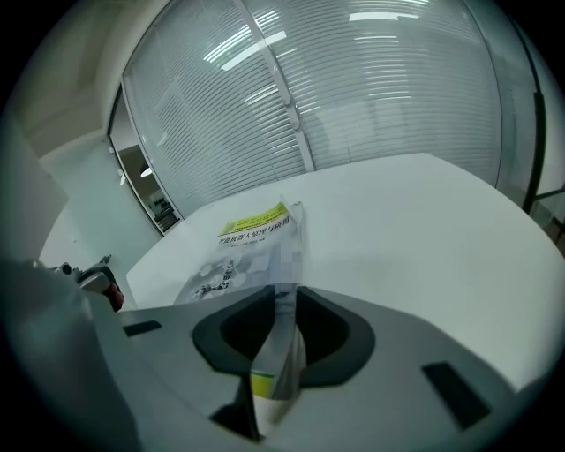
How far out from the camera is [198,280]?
171 mm

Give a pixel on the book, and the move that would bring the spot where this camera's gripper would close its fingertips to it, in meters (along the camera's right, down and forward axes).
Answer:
(251,243), offset (-0.047, -0.021, 0.099)

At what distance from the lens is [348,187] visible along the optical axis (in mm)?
277

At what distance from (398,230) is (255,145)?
590 millimetres

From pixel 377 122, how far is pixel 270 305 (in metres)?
0.60

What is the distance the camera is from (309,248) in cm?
17.2

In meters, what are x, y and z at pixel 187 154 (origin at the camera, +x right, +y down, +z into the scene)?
(-0.579, -0.405, 0.636)

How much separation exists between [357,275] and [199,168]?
2.873 ft

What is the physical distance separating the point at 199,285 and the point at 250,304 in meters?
0.14

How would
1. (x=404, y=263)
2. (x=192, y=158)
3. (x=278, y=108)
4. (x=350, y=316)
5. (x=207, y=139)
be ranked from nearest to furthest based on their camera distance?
(x=350, y=316) → (x=404, y=263) → (x=278, y=108) → (x=207, y=139) → (x=192, y=158)

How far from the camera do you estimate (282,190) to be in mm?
418

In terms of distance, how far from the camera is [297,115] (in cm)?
41.0

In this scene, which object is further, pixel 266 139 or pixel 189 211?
pixel 189 211

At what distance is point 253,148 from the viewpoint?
1.768 ft

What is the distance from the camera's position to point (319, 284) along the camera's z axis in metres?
0.12

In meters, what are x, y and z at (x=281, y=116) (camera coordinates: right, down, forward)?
(-0.015, -0.409, 0.433)

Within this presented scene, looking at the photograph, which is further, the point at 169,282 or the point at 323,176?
the point at 323,176

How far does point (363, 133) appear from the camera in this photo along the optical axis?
388 millimetres
